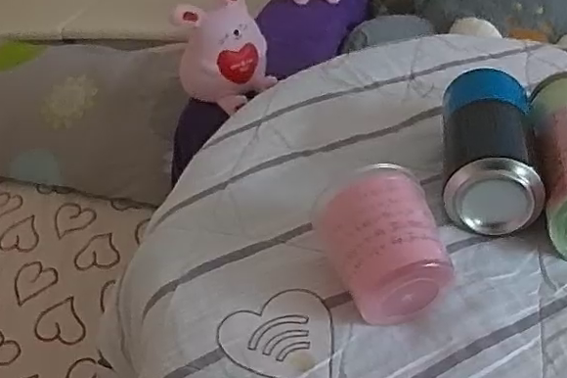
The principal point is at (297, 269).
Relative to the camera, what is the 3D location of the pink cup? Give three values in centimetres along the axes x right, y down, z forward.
(4.5, -2.0, 31.4)

